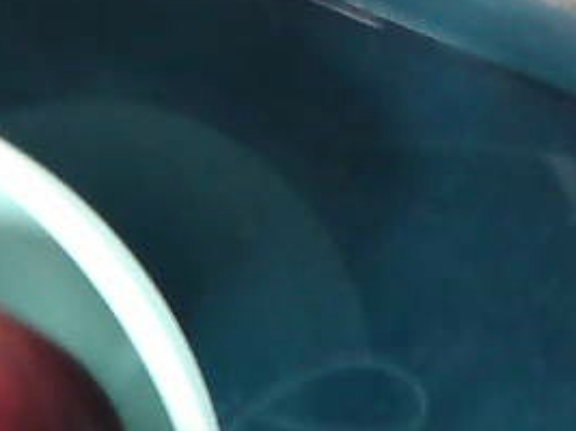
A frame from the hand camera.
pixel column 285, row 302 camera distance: 0.149 metres
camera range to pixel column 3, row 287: 0.146 metres
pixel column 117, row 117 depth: 0.152 metres
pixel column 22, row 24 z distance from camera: 0.154 metres
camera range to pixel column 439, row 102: 0.143 metres
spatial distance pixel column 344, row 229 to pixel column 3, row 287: 0.053 metres
